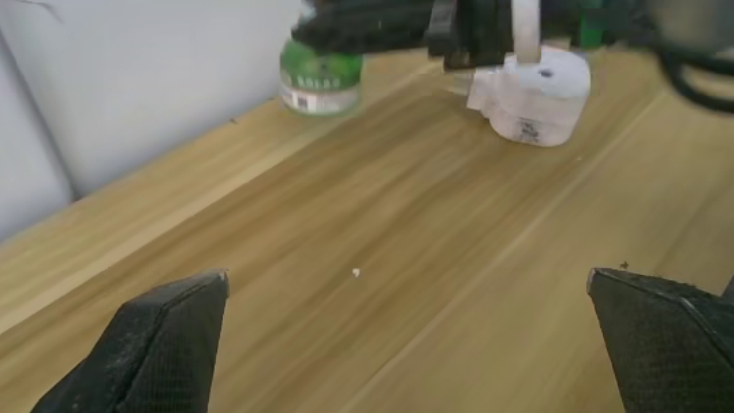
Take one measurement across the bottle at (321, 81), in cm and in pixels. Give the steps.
Physical size ~ 5.1 cm
Endpoints: (278, 70), (359, 92)
Size in the image = sqrt((359 - 278)**2 + (92 - 70)**2) = 84 px
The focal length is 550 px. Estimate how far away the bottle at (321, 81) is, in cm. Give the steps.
Depth = focal length * physical size / size in the image = 550 * 5.1 / 84 = 33.4 cm
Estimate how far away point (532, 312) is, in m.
0.277
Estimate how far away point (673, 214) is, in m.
0.323
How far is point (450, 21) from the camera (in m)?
0.216
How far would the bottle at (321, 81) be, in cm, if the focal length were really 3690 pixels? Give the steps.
Depth = focal length * physical size / size in the image = 3690 * 5.1 / 84 = 224.0 cm
